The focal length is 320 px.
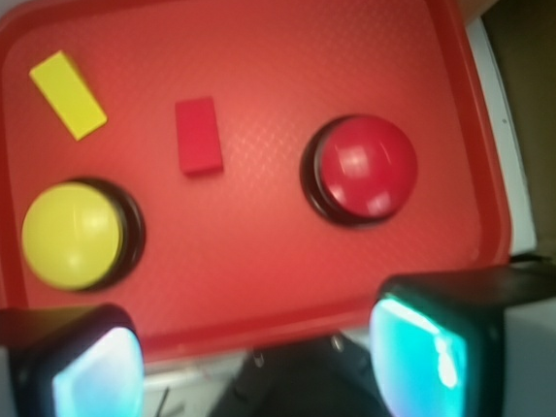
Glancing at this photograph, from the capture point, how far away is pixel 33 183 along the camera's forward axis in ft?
0.77

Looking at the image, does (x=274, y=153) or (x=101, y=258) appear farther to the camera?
(x=274, y=153)

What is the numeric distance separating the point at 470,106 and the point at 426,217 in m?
0.10

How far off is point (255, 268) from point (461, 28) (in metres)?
0.27

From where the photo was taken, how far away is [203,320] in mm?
241

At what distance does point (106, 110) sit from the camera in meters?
0.24

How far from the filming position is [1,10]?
0.748 ft

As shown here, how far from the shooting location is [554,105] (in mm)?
254

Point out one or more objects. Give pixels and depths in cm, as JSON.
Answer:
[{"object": "yellow button", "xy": [71, 235], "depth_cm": 20.2}, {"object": "dark-red wedge", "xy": [199, 136], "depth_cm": 22.5}]

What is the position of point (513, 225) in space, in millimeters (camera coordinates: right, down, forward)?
(215, 15, 288)

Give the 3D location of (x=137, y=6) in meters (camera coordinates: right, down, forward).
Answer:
(-0.116, -0.169, 0.250)

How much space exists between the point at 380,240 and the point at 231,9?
0.23 m

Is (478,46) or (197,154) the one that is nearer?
(197,154)

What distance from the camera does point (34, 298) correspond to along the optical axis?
0.749 feet

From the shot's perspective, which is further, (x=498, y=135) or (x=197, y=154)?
(x=498, y=135)

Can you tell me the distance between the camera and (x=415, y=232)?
0.26 meters

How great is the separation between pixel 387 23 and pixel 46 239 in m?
0.32

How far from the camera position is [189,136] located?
225 millimetres
